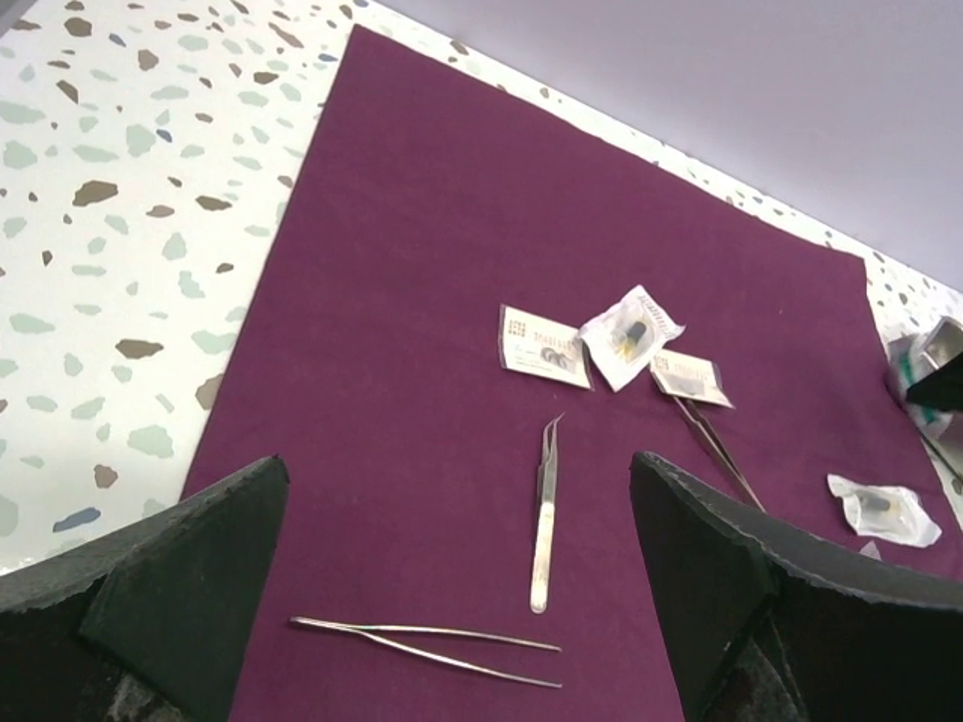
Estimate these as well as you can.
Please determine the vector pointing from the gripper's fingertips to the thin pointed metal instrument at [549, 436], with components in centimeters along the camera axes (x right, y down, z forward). (4.4, 1.9, 21.5)
